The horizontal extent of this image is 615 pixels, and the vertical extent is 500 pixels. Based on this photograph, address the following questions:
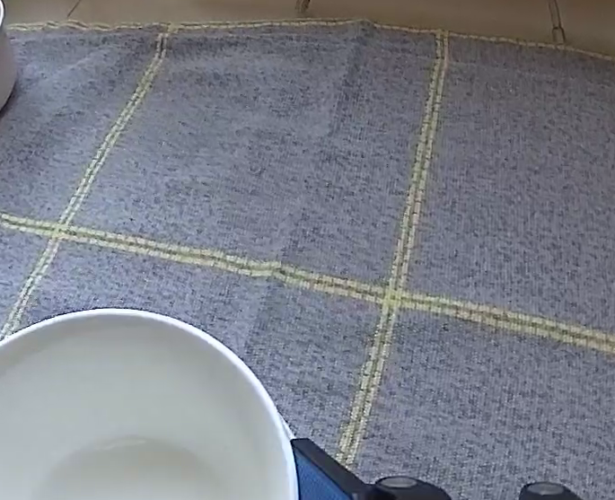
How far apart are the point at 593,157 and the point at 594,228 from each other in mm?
39

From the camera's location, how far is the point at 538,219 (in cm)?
26.9

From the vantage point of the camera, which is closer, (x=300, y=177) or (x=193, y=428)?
(x=193, y=428)

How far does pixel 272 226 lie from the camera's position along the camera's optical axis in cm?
28.2

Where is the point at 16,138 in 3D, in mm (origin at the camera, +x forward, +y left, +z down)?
(329, 153, -62)

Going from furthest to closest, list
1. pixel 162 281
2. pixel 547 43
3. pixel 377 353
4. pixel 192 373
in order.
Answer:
pixel 547 43, pixel 162 281, pixel 377 353, pixel 192 373

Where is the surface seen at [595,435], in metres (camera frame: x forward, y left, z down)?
(0.217, -0.106, 0.062)

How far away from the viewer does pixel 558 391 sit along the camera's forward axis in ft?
0.747

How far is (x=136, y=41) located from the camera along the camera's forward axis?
0.361 meters

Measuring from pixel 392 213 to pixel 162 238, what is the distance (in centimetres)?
10.0

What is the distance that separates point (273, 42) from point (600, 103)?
0.174 m

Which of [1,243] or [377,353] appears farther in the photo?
[1,243]

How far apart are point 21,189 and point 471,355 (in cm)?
23.0

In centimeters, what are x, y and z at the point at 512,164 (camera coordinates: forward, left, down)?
(28.6, -9.2, -3.8)

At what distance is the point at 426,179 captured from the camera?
28.8 centimetres

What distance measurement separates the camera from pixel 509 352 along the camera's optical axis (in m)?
0.239

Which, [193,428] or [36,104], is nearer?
[193,428]

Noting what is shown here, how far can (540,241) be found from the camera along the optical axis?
0.263 m

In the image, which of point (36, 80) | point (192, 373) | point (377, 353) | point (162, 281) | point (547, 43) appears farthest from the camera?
point (36, 80)

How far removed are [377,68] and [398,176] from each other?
7.1cm

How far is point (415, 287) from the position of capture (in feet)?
0.848

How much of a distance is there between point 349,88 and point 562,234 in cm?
12.5

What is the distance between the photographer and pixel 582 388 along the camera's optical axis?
22.7 centimetres
